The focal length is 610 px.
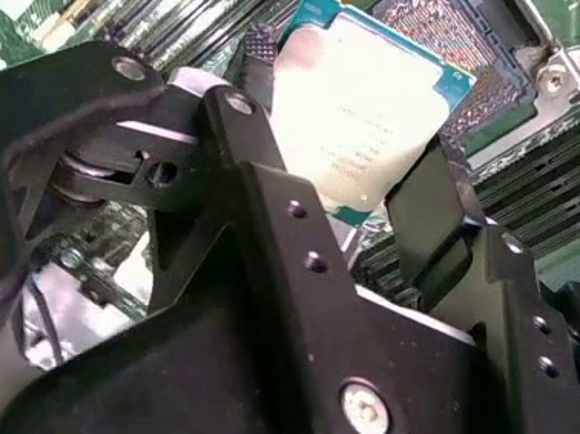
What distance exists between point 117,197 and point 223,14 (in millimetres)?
82

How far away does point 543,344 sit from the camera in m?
0.091

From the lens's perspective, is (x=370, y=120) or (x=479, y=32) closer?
(x=370, y=120)

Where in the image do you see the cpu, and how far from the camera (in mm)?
(370,95), 139 mm

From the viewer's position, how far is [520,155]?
0.190 metres

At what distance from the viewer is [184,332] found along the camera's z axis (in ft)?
0.231

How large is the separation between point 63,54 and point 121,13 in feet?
0.247

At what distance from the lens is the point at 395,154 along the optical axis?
0.486 ft

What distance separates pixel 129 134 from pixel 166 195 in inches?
0.52

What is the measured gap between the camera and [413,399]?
77mm

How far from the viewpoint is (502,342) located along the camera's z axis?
0.291 ft

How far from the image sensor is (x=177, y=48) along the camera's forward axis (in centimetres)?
17.2

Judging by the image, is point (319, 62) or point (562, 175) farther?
point (562, 175)

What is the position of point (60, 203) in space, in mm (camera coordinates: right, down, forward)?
(-37, -2, 100)

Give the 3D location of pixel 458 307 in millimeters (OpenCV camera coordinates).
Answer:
(30, 16, 111)

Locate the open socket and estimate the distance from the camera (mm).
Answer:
(470, 32), 164 mm

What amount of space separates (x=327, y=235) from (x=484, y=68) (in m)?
0.109

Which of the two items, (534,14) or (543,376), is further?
(534,14)

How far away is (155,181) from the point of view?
106 millimetres
